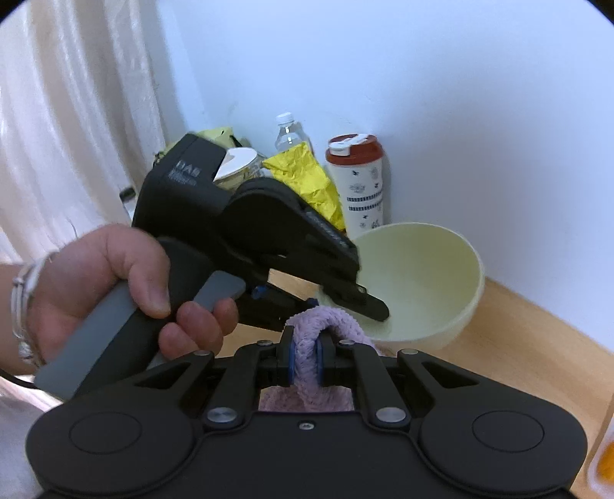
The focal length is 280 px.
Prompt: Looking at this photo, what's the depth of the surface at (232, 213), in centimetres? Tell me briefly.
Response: Its depth is about 14.9 centimeters.

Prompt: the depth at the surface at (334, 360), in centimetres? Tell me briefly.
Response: Close to 9.5 centimeters.

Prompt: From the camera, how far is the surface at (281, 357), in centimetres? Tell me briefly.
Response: The surface at (281, 357) sits about 9.5 centimeters away.

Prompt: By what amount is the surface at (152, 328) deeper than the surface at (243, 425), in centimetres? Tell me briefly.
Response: The gap is 7.3 centimeters.

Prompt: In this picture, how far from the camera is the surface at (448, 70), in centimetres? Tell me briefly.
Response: That's 25.4 centimeters.

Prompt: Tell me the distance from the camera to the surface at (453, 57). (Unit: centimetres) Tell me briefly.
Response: Estimated at 23.6 centimeters.

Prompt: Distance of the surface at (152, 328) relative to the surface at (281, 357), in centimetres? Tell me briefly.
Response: It's about 7.3 centimeters.

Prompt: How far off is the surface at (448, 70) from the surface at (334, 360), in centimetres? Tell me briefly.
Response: About 35.7 centimeters, straight-line.

